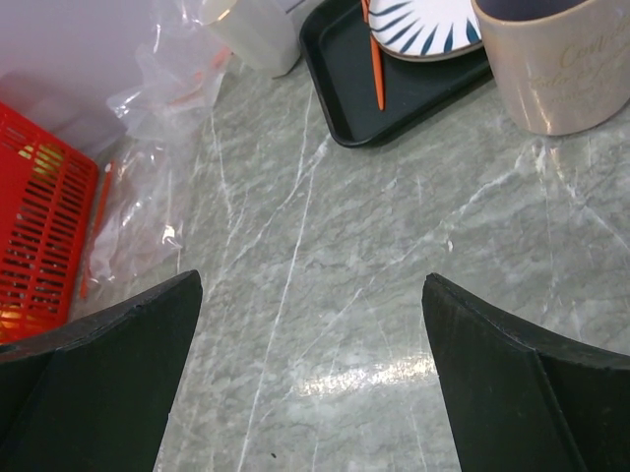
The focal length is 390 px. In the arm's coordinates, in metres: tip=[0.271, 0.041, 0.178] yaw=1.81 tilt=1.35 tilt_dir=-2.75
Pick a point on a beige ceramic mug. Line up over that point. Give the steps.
Beige ceramic mug: pixel (558, 53)
Going straight down, the gripper lands at: (454, 342)
Offset right in the image ≈ 0.106 m
Offset up in the image ≈ 0.137 m
Image right, in the arm's axes = (cos(yaw), sin(yaw)) = (cos(1.81), sin(1.81)) = (-0.237, 0.972)
Image up, in the arm's axes = (-sin(yaw), cos(yaw)) = (-0.972, -0.237)
Move = offset right × image right + offset up × image up = 0.106 × (-0.237, 0.972) + 0.137 × (-0.972, -0.237) = (-0.158, 0.071) m
Goal = tip + move = (0.271, 0.041) + (-0.158, 0.071) = (0.113, 0.112) m
Distance to move = √((-0.158)² + 0.071²) = 0.173 m
Lined up before the move (within 0.02 m)? 0.173 ≥ 0.02, so no
